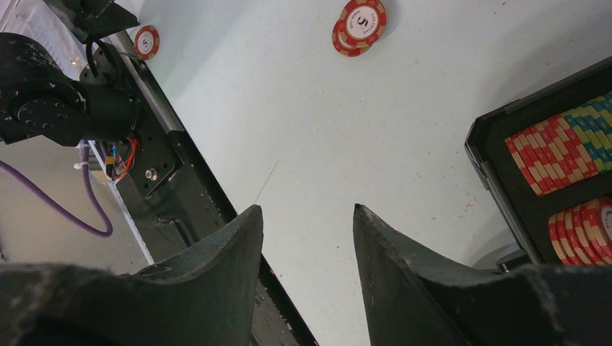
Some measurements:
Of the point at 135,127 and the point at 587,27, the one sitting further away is the point at 135,127.
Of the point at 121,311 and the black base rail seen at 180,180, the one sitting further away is the black base rail seen at 180,180.
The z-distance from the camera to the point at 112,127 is 34.0 cm.
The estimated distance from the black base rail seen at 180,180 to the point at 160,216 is 5.3 cm.
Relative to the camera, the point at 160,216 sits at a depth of 36.5 cm.
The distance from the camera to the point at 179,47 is 35.4 cm.
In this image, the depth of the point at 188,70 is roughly 35.0 cm.
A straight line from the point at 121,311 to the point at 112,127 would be 36.1 cm long.
